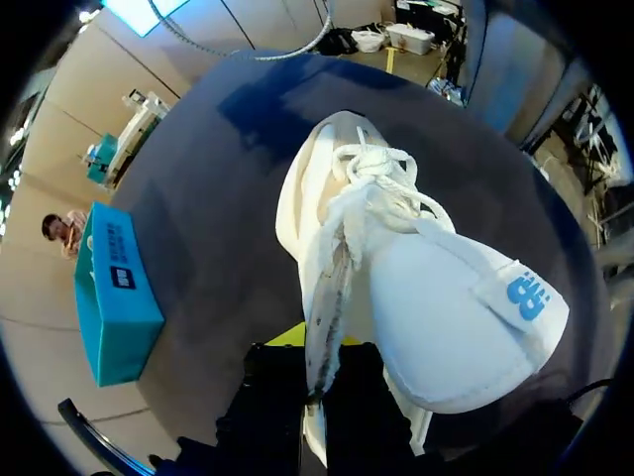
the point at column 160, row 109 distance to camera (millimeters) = 965
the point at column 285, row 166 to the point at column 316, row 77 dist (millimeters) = 230
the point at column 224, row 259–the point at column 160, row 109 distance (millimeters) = 1542
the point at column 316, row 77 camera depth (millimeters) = 330
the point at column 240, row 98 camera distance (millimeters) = 383
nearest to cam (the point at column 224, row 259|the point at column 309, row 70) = point at column 224, row 259
